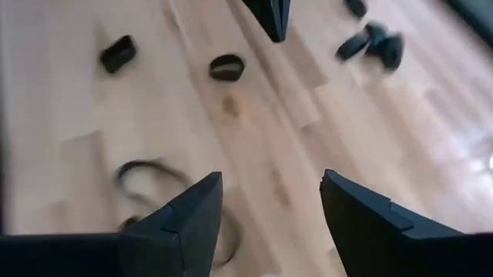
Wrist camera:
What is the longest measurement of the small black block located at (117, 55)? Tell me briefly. Estimated 0.048 metres.
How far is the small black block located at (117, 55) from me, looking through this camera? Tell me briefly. About 0.321 metres from the camera.
